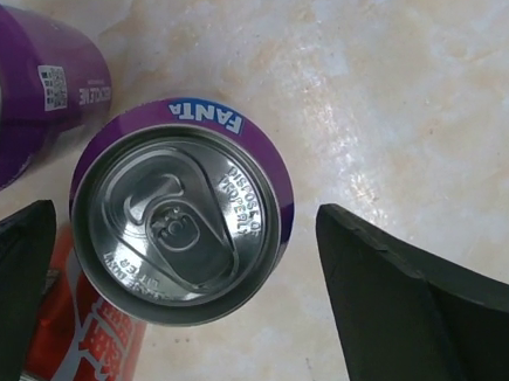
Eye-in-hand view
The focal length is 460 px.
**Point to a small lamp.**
I don't see a small lamp.

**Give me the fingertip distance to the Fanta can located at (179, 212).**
3.2 centimeters

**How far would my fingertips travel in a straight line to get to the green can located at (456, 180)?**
The camera can't see the green can from here.

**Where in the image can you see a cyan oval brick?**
The camera can't see the cyan oval brick from here.

